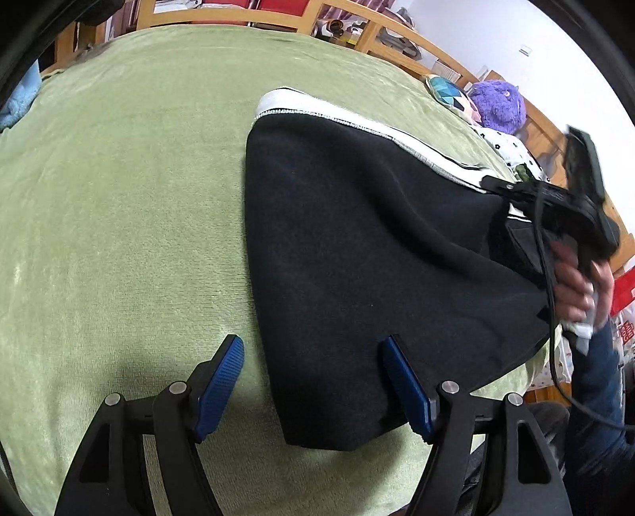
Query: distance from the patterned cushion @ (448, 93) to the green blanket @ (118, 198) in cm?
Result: 122.3 centimeters
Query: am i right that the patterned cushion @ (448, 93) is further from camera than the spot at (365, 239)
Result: yes
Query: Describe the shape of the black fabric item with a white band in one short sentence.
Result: It is roughly four-sided with rounded top corners.
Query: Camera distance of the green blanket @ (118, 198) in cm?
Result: 12.3 centimeters
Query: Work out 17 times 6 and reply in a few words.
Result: It is 102.
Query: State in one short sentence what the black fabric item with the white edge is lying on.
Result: It is lying on the green blanket.
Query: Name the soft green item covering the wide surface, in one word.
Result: Blanket
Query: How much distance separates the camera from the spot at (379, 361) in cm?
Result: 11.6 centimeters
